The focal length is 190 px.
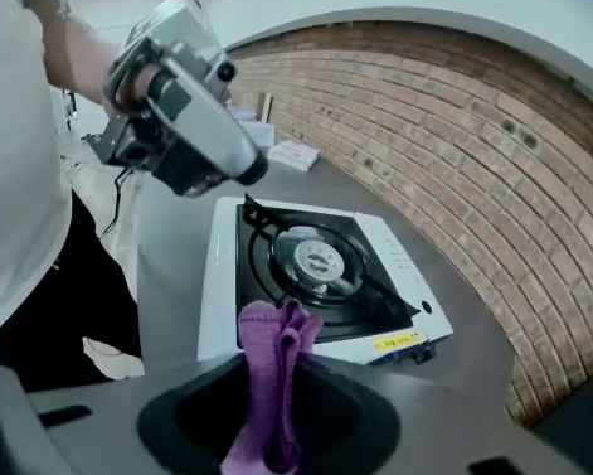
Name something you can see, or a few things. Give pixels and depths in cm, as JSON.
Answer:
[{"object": "purple cloth", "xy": [272, 384], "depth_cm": 8.1}]

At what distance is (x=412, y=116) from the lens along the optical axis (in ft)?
1.969

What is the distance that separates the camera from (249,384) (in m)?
0.083

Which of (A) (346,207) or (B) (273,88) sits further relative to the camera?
(B) (273,88)

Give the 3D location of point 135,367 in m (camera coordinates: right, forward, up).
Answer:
(-0.832, 0.639, -0.668)

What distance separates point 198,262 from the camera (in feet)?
0.921

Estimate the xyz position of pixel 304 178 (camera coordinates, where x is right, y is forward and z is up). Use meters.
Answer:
(0.029, 0.673, 0.210)

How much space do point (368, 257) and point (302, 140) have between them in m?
1.042

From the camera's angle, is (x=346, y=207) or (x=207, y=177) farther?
(x=346, y=207)

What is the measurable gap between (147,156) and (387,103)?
0.857 metres

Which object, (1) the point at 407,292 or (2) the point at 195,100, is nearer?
(2) the point at 195,100

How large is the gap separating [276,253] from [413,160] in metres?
0.677

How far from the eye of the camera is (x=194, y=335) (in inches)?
7.67

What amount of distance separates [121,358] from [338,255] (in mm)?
1224

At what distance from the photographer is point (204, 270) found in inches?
10.75

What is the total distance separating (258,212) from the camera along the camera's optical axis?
0.273 metres

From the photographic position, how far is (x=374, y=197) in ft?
2.457

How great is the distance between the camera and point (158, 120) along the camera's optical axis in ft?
0.419
